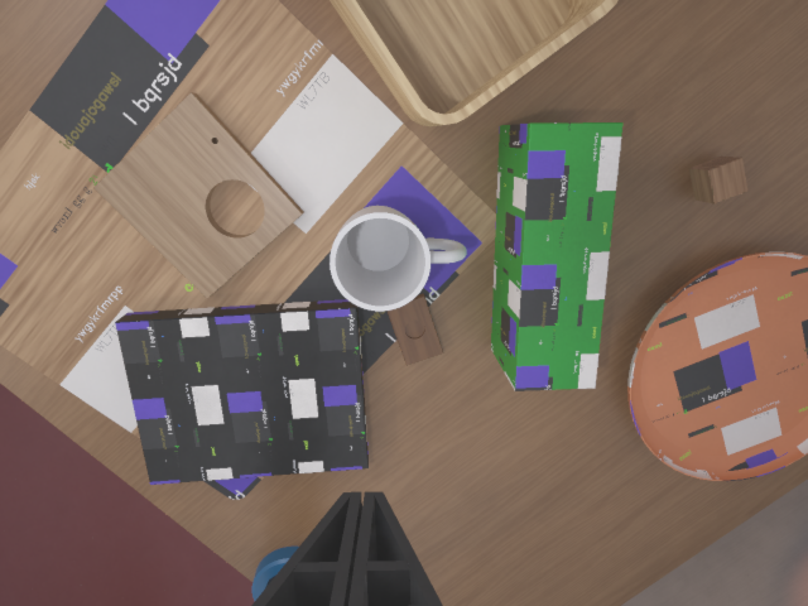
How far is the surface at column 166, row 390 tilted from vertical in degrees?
90

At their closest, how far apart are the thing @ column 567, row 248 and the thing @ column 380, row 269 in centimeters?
3.8

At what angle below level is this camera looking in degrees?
72

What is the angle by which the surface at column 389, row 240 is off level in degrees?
0

